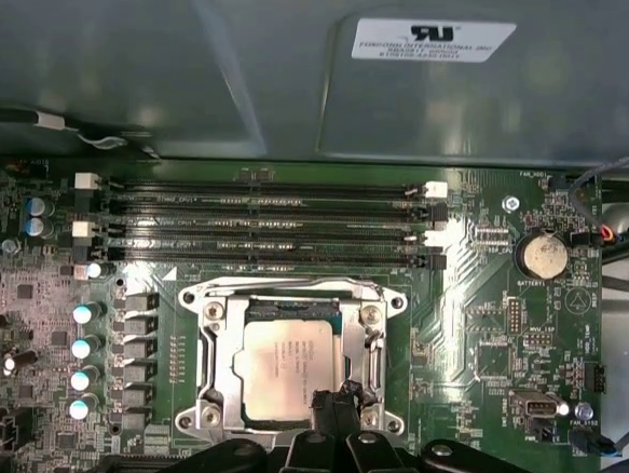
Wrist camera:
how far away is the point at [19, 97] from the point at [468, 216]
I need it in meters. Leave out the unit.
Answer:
0.181
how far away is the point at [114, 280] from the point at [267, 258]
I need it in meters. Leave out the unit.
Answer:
0.071
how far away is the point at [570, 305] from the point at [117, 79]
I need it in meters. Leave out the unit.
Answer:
0.207
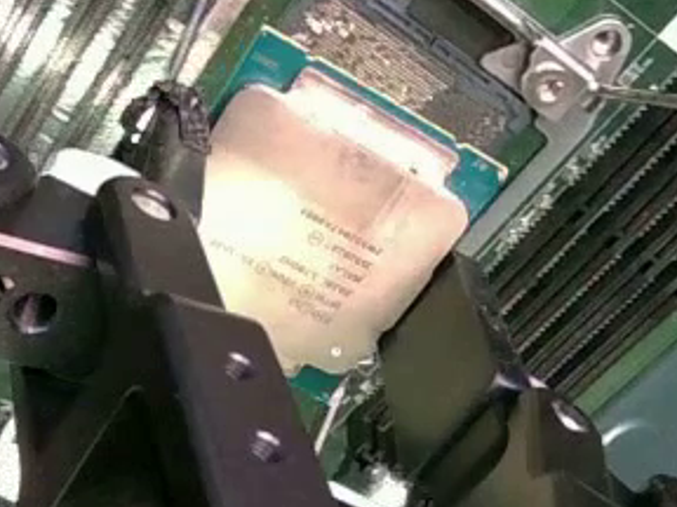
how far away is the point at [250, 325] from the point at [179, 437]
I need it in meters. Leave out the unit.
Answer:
0.019
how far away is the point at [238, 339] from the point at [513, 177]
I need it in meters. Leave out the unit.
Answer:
0.123
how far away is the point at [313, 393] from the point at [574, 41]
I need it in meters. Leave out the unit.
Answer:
0.085
